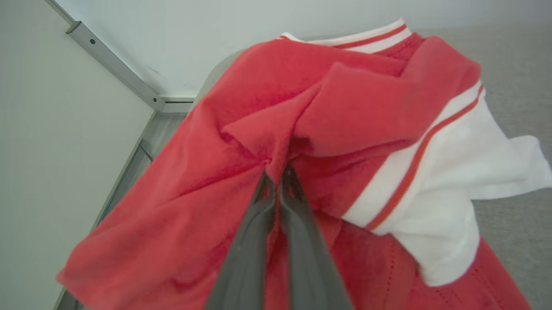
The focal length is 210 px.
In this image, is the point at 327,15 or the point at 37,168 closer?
the point at 327,15

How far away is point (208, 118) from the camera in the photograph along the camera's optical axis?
5.21 inches

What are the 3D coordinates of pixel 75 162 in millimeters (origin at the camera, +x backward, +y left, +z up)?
(-547, 530, -36)

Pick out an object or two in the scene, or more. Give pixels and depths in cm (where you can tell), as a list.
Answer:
- garment (345,107)
- metal rail (116,69): 57.8 cm

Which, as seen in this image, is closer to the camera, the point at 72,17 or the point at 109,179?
the point at 72,17

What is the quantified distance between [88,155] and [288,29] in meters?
0.62

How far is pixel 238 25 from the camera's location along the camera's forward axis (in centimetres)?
43.4

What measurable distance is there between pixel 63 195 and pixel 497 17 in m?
0.98

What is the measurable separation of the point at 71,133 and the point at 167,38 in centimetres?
35.0

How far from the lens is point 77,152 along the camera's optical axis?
0.55 m

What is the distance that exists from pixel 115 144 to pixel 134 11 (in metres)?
0.38

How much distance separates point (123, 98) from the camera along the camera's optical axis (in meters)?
0.62

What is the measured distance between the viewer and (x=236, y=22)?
1.406ft

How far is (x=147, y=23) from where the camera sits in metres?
0.48

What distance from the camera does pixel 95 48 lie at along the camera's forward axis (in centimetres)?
52.3

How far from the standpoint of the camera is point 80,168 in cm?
56.0

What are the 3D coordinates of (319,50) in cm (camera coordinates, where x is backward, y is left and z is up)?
(-14.1, -3.1, 6.7)

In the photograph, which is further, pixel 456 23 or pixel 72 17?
pixel 72 17
